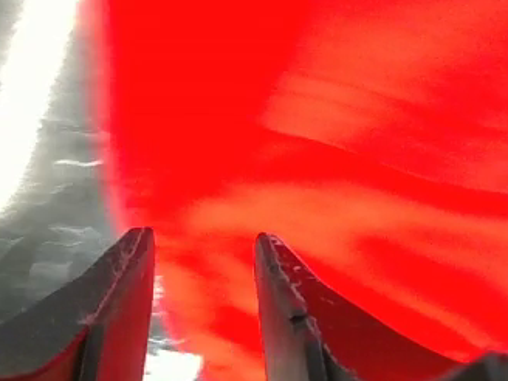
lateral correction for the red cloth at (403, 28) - right by 2 inches
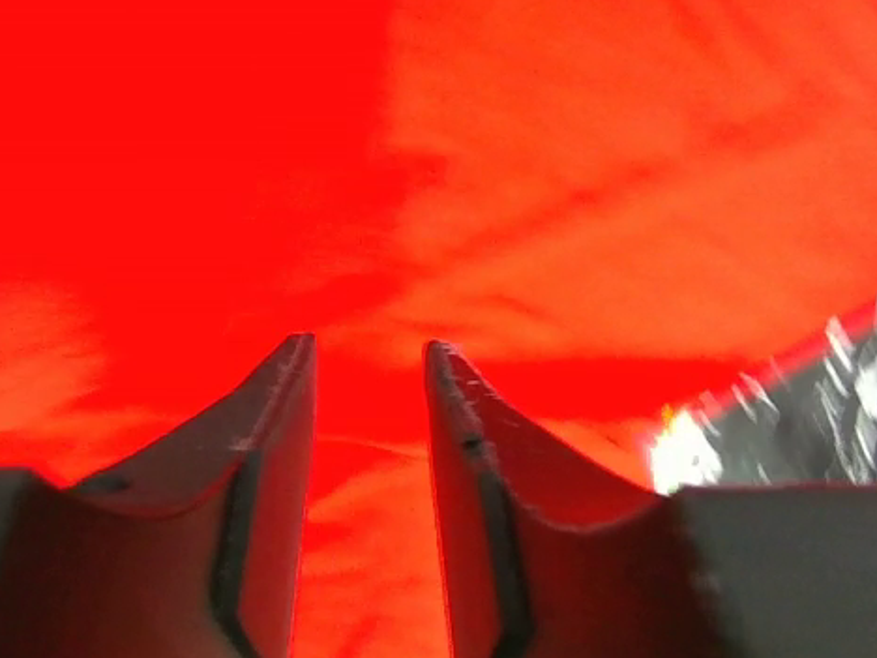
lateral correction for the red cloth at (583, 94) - right by 3 inches
